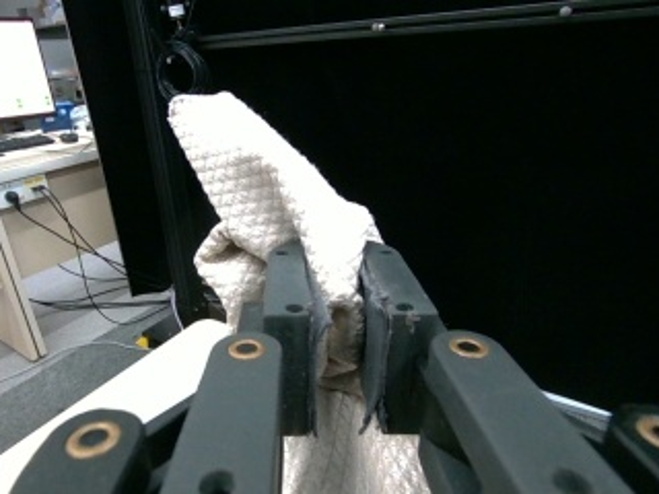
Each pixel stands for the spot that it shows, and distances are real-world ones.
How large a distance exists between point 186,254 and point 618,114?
1.290 m

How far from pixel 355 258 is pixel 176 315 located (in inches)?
67.64

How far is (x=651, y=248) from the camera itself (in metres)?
0.950

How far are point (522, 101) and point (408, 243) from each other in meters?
0.425

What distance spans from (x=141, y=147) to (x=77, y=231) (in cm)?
46.4

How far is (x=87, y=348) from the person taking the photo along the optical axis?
165.8 cm

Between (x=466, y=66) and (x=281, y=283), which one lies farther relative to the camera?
(x=466, y=66)

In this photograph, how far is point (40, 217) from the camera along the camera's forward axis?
148.3 cm

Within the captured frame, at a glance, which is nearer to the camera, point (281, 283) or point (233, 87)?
point (281, 283)

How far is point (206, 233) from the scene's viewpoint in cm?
158.3

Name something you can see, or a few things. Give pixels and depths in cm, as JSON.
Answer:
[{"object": "cloth", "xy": [270, 194], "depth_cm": 11.0}]

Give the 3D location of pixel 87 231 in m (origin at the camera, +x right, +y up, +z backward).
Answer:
(-0.928, 0.060, -1.645)

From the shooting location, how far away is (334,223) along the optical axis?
10.2cm

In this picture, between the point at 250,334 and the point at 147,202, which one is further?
the point at 147,202

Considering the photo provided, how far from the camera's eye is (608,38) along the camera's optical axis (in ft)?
2.783

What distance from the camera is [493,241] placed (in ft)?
3.580

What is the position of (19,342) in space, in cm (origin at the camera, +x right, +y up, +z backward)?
(-118.2, -36.6, -160.8)

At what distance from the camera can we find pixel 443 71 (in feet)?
3.284
